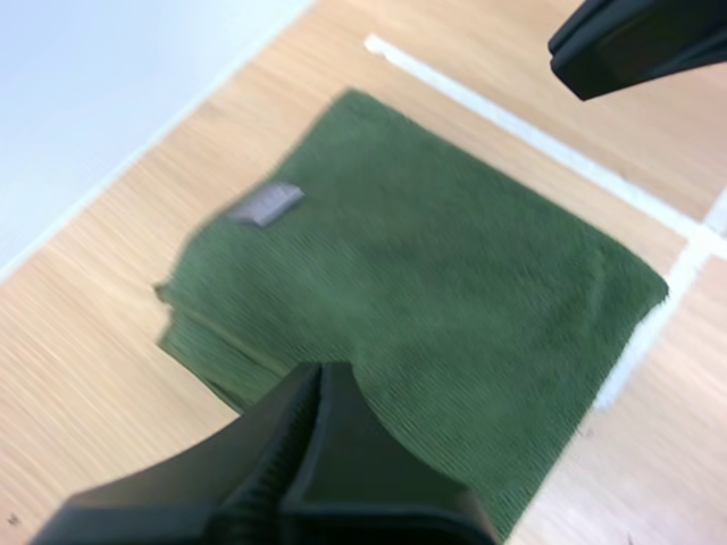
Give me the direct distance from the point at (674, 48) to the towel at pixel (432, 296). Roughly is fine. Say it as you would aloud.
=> Twelve centimetres.
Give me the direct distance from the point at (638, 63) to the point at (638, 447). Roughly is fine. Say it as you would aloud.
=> Sixteen centimetres.
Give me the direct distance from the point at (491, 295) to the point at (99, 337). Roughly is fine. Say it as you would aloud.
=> Eighteen centimetres.
